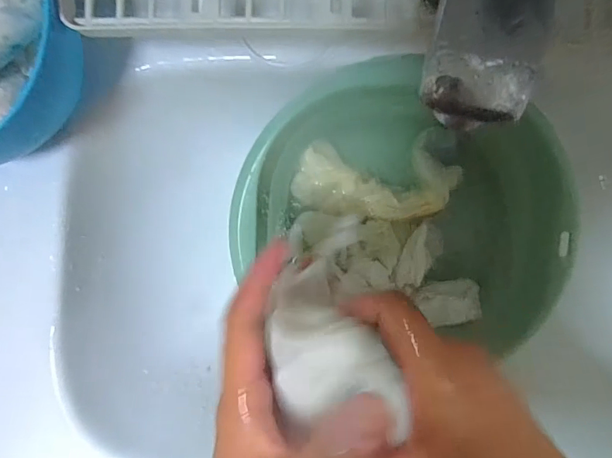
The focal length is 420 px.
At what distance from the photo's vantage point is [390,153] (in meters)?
0.355

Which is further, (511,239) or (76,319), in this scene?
(511,239)

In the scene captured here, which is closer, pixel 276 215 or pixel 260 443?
pixel 260 443

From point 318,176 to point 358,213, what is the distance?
4.6 centimetres

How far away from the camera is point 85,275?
0.315m

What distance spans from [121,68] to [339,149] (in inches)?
6.90

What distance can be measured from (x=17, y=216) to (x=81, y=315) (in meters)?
0.097

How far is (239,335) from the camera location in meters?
0.207

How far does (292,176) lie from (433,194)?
11.8cm

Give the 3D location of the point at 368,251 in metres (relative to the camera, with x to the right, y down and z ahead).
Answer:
(0.052, 0.019, 0.353)

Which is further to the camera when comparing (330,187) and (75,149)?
(330,187)

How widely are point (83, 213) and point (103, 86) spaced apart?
92 mm

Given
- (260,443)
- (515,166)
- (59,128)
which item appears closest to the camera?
(260,443)

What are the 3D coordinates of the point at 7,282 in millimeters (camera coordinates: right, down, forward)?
(-233, 42, 331)

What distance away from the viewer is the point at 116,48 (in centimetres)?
28.2

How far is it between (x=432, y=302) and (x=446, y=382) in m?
0.182

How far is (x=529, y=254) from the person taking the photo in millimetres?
338

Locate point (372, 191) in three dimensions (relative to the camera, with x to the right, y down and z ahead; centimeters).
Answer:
(5.7, -3.1, 35.8)

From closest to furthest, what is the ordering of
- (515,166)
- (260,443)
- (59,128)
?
(260,443) < (59,128) < (515,166)

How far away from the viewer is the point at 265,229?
1.120ft

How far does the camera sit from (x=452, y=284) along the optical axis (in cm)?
35.3

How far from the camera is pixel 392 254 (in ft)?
1.151

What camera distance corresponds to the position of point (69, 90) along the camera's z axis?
10.59 inches
